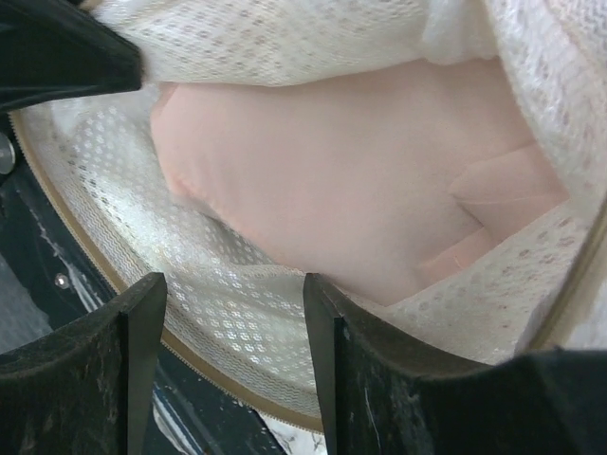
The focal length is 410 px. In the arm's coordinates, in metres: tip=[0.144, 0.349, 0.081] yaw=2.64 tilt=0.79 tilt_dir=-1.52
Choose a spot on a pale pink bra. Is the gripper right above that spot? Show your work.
Pale pink bra: at (375, 171)
Going straight down, the gripper lands at: (233, 280)
Error right in the image: about 0.045 m
Error up in the image: about 0.041 m
Image right, in the arm's axes = (cos(yaw), sin(yaw)) = (cos(2.64), sin(2.64)) = (-0.877, 0.481)
Image up, in the arm's axes = (-sin(yaw), cos(yaw)) = (-0.481, -0.877)
Move = error right * image right + error up * image up = 0.045 * (-0.877, 0.481) + 0.041 * (-0.481, -0.877) = (-0.059, -0.014) m
Target = tip + move = (0.144, 0.349) + (-0.059, -0.014) = (0.085, 0.335) m
Length of the move = sqrt((-0.059)^2 + (-0.014)^2) = 0.061 m
Lined up (within 0.02 m)? 0.061 >= 0.02, so no
